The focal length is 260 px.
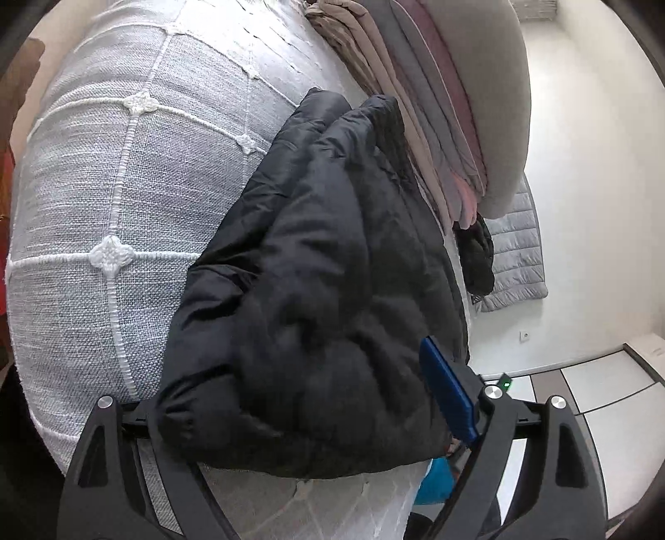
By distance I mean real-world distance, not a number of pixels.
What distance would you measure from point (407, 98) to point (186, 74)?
0.563 m

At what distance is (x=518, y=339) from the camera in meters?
1.665

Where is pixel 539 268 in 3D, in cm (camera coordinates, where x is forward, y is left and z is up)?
(148.5, -161.1, 1.9)

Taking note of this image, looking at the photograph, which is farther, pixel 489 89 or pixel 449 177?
pixel 449 177

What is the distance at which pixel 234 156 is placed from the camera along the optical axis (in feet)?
0.407

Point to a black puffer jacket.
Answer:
(332, 290)

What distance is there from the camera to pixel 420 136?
0.571m

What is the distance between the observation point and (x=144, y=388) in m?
0.068

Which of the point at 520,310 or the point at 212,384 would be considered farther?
the point at 520,310

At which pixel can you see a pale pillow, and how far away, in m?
[491,83], 0.392 m

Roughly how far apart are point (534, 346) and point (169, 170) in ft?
7.980

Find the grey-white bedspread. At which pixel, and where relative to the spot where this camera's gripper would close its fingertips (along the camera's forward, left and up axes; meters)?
[124, 187], offset (-0.060, 0.078, 0.067)

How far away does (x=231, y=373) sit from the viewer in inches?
2.90

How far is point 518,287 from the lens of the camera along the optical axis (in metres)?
1.563

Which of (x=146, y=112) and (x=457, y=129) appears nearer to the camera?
(x=146, y=112)

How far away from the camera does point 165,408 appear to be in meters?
0.056

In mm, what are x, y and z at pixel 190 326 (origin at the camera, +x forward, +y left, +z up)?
(80, 49, -19)

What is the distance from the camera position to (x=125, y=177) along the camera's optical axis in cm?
7.1

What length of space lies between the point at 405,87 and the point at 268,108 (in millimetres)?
512

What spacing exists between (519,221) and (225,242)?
208.4 centimetres
